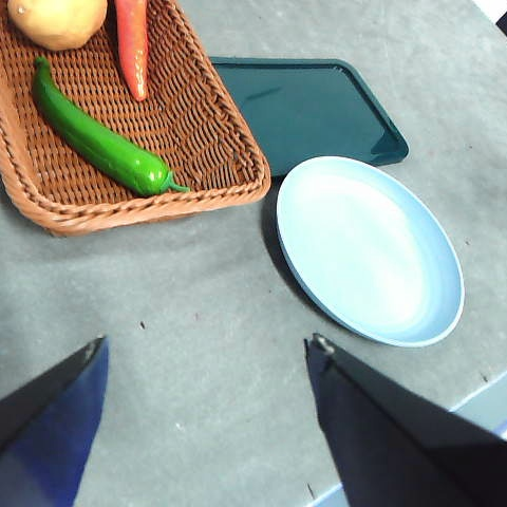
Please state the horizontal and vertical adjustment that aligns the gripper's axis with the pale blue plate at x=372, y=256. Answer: right 6.2 inches, down 3.7 inches
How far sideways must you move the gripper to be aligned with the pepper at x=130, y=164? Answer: left 2.3 inches
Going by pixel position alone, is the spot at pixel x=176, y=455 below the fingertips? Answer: yes
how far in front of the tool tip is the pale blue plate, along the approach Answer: 12.7 inches
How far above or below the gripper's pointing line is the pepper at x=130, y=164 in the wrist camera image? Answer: up 0.4 inches
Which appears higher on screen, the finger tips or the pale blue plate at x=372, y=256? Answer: the pale blue plate at x=372, y=256
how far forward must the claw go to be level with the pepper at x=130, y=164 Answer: 9.6 inches
